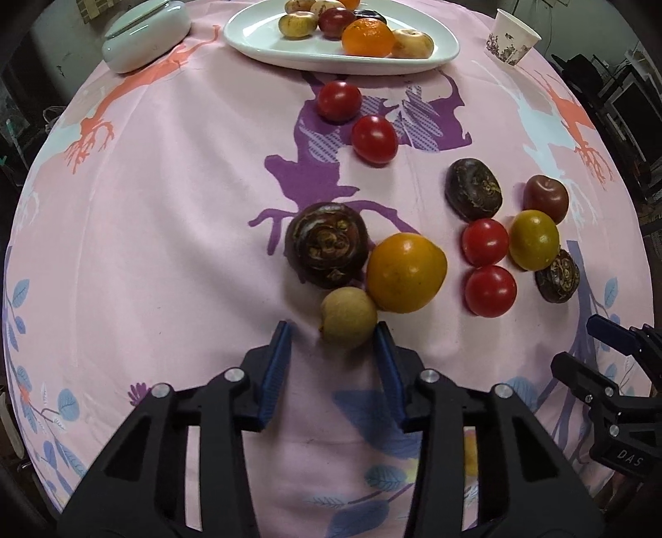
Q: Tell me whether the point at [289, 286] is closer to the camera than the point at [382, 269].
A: no
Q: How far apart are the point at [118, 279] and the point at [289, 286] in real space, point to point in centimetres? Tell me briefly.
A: Around 11.8 centimeters, point to point.
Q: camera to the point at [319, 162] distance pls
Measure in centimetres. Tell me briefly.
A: I'd estimate 15.1 centimeters.
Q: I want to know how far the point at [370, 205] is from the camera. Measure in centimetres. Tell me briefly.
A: Estimated at 14.5 centimeters.
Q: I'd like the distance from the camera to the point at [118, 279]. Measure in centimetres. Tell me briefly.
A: About 12.4 centimeters.
